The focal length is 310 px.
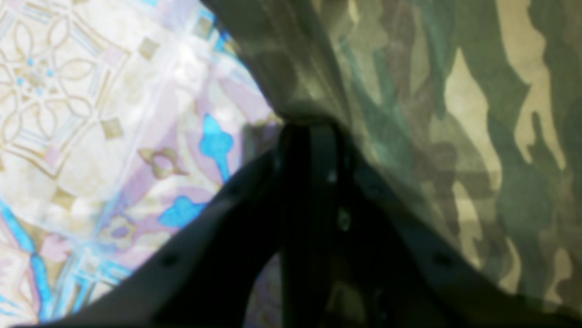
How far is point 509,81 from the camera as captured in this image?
0.323ft

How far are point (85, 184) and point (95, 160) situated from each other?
0.035 feet

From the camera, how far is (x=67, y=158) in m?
0.127

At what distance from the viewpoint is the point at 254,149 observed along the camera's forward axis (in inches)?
4.71

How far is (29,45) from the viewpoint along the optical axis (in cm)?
12.5

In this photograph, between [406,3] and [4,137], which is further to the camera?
[4,137]

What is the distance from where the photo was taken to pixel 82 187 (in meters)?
0.128

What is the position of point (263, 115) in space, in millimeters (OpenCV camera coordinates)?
(-10, -19, 118)

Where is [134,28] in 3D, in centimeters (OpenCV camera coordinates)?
(-5.9, -5.1, 12.0)

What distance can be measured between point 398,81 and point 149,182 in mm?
102

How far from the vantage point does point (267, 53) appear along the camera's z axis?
0.329 feet

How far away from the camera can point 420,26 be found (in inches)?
3.91

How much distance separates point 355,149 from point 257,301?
0.073 metres

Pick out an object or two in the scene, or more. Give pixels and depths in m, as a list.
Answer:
- T-shirt [511, 98]: 0.099 m

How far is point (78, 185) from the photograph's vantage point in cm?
12.8
